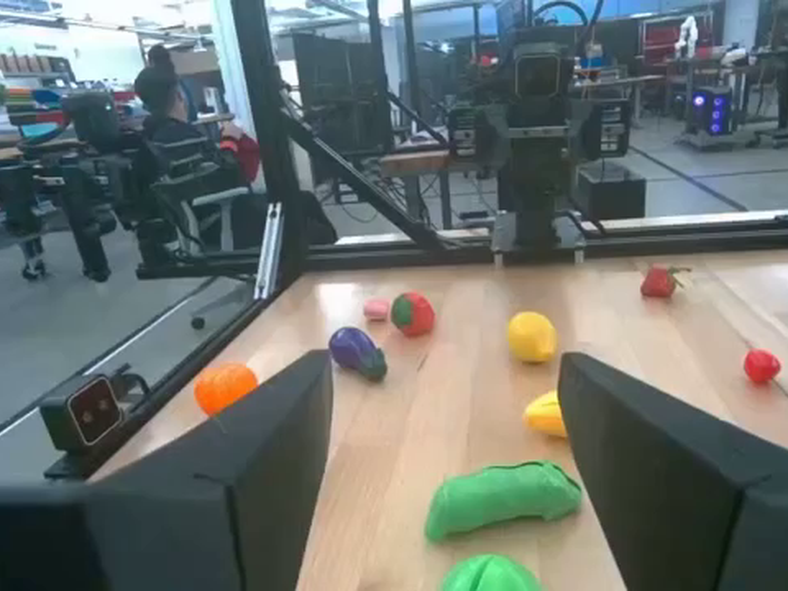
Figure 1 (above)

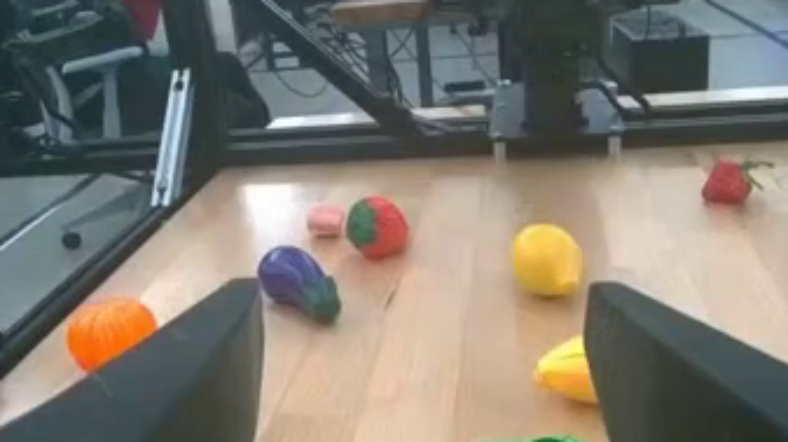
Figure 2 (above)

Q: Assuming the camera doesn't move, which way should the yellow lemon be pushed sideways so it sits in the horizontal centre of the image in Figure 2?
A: Left.
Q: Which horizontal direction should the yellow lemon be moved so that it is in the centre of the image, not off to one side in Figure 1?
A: Left.
